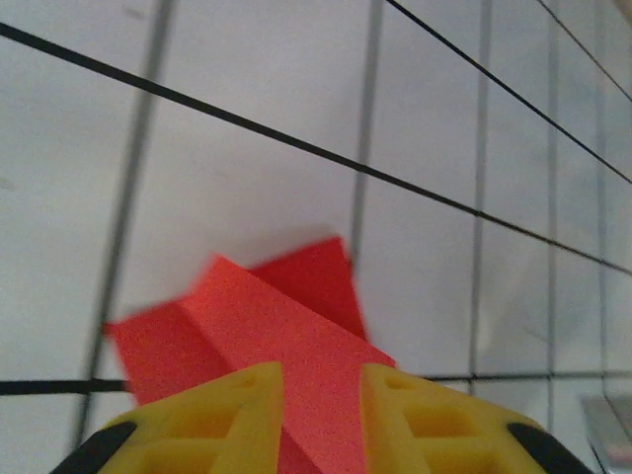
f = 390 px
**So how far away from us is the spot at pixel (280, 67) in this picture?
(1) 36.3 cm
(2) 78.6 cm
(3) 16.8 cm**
3

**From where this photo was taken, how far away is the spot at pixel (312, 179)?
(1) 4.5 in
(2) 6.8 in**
2

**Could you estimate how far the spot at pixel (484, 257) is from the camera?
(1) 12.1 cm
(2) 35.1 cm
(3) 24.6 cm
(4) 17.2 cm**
3

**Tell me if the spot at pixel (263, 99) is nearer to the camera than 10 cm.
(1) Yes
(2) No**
2

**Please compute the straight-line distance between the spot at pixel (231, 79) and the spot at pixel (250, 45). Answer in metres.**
0.018 m.

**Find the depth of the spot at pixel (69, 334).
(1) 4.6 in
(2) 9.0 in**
1

